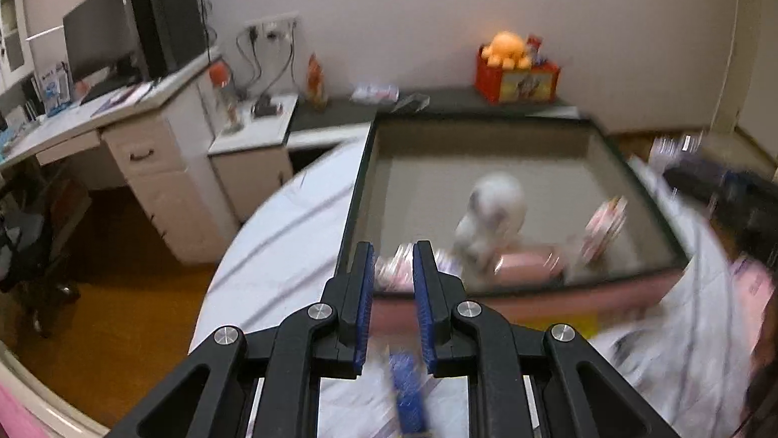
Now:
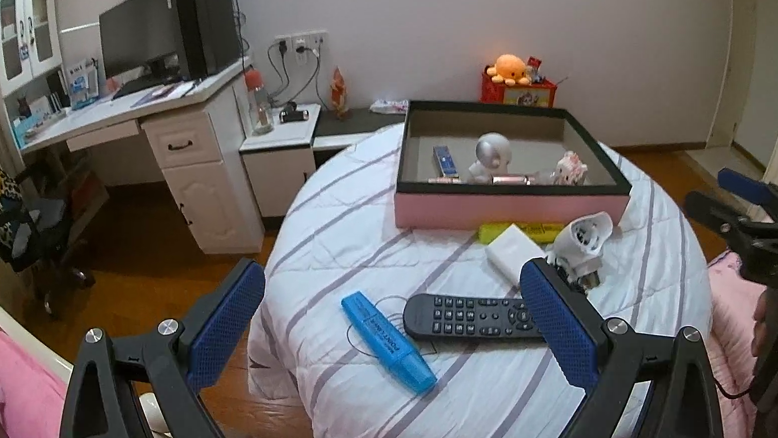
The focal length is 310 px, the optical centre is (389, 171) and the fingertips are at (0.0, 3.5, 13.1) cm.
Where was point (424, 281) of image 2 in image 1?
[380, 430]
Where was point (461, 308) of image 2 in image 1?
out of view
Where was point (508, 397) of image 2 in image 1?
out of view
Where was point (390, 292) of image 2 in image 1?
out of view
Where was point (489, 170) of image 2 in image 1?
[491, 237]
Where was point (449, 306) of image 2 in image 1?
out of view
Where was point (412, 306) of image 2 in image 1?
out of view
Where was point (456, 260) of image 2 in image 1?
[430, 394]
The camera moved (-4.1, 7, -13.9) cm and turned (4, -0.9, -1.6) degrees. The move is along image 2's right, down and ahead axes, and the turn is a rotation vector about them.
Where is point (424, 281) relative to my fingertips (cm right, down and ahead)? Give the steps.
Same point in image 1: (380, 430)
Lens distortion: too large to triangulate
Estimated depth ≈ 27.0 cm
Right of the camera ≈ 3.2 cm
Down from the camera ≈ 10.0 cm
Offset = (right, down, depth) − fingertips = (3.2, 10.0, 27.0) − (0.0, 3.5, 13.1) = (3.2, 6.5, 13.9) cm
Between the fingers? no
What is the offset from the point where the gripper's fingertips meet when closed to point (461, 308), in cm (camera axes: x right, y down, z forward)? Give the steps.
Same point in image 1: out of view, so can't triangulate
Estimated depth ≈ 23.0 cm
Right of the camera ≈ 5.9 cm
Down from the camera ≈ 11.1 cm
Offset = (right, down, depth) − fingertips = (5.9, 11.1, 23.0) − (0.0, 3.5, 13.1) = (5.9, 7.6, 9.9) cm
Between the fingers? no
